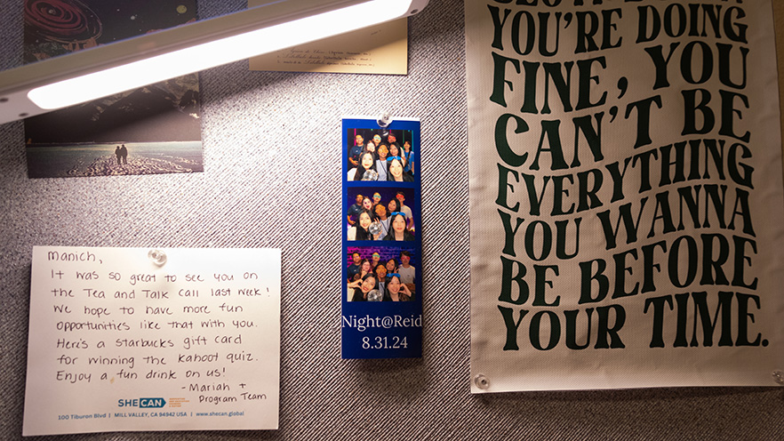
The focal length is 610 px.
What is the depth value of the white note card, in mm? Digits only.
370
what depth is the photo booth strip at
Use mm. Digits only.
384
Tell me how far into the scene point <660, 4> sits, measured from the camera. Use mm. Digits only.
403
Camera distance of point <56, 316>, in mm? Digits only.
364
Measure how far the photo booth strip at <381, 239> and the white note card at <153, 340> are from each other. Use mm. Digits only.
152
